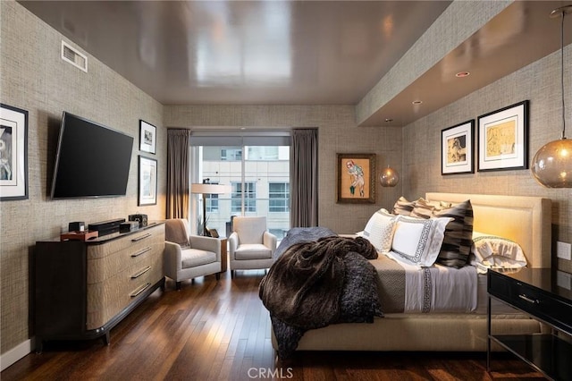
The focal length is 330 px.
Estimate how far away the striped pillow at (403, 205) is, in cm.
418.8
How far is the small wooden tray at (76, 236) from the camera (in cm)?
280.5
